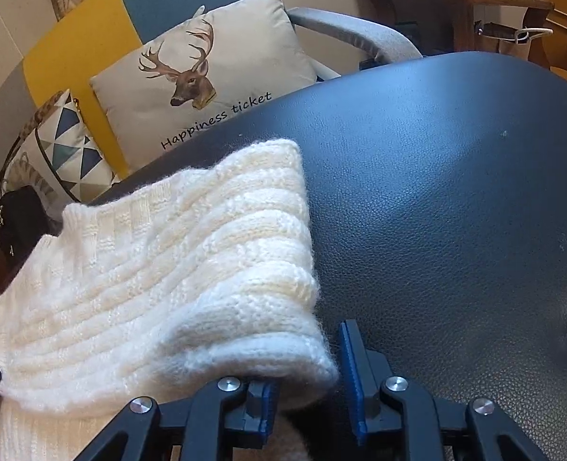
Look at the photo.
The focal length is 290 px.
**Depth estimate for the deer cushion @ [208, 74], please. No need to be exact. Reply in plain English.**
The image puts the deer cushion @ [208, 74] at a depth of 56 cm.

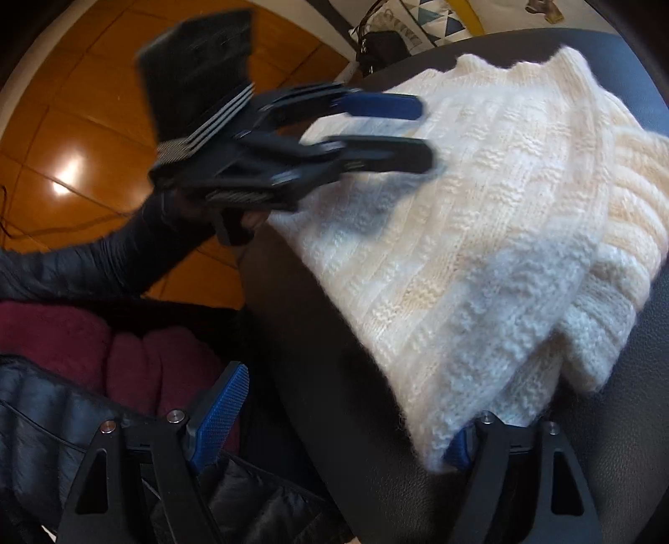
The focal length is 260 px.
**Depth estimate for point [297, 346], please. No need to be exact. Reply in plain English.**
The image puts point [297, 346] at a depth of 25 cm.

